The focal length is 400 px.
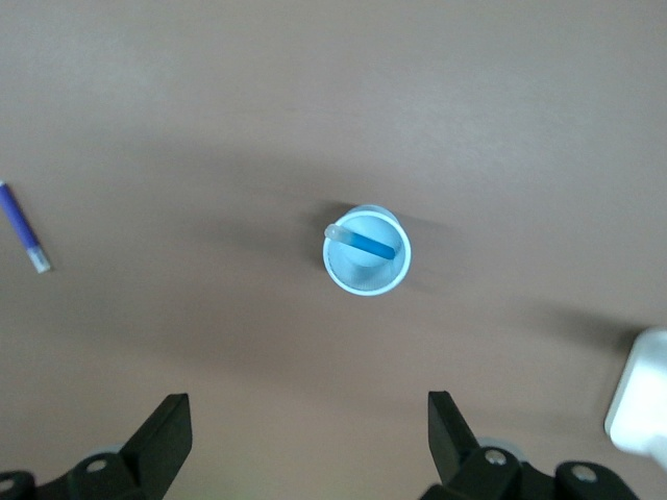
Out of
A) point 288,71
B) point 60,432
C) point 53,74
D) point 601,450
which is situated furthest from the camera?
point 60,432

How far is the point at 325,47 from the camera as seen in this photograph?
459mm

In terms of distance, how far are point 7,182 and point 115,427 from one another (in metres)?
0.395

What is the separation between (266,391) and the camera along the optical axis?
1.907ft

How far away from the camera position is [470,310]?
0.516 meters

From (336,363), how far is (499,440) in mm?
252

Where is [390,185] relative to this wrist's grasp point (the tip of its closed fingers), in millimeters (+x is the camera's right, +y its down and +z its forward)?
(77, -139, 326)

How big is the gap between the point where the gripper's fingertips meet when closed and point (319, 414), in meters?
0.452

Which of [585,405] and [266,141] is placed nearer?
[266,141]

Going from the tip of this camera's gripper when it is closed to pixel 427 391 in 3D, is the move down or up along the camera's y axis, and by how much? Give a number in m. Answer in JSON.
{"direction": "down", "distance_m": 0.132}

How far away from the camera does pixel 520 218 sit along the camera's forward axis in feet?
1.576

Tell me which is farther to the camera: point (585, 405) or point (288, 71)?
point (585, 405)

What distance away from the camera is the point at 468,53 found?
44.4 cm

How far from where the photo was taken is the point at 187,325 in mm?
570

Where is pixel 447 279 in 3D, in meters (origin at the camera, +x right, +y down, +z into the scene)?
(0.141, 0.035, 0.510)

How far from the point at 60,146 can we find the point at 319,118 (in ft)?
1.136

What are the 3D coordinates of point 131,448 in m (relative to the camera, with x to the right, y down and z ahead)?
(-0.059, 0.056, 0.114)

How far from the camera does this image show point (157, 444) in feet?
0.399

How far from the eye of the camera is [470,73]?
0.448 meters

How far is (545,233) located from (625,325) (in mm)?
158

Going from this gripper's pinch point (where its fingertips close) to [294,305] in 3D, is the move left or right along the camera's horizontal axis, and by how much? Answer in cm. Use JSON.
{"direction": "left", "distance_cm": 4.5}

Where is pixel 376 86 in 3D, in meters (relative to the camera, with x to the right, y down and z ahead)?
(0.047, -0.190, 0.463)

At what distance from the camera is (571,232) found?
18.80 inches

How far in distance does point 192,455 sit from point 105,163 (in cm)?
45.4

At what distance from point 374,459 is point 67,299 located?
50.7 centimetres

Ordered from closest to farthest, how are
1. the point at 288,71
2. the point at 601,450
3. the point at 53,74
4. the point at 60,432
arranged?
the point at 288,71 < the point at 53,74 < the point at 601,450 < the point at 60,432

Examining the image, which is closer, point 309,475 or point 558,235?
point 558,235
